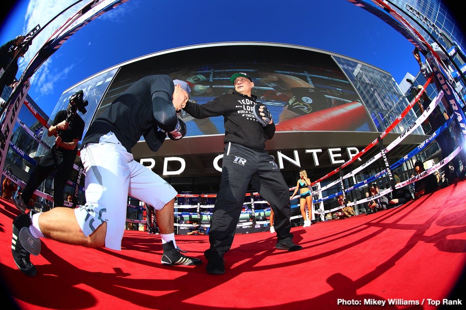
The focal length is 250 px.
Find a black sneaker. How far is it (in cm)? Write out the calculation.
Location: (19, 248)
Opposite edges: (18, 215), (25, 274)
Span in the image = √((25 - 18)² + (274 - 215)²) = 59 px
Actual span ≈ 32.0 cm
Distance = focal length × actual span / span in the image = 250 × 32.0 / 59 = 135.6 cm
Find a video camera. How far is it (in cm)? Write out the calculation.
Location: (77, 104)
Opposite edges: (68, 122), (82, 90)
Span in the image = √((82 - 68)² + (122 - 90)²) = 35 px
Actual span ≈ 30.9 cm
Distance = focal length × actual span / span in the image = 250 × 30.9 / 35 = 220.7 cm
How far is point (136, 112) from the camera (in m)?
1.787
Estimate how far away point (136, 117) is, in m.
1.797
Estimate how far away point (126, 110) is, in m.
1.754
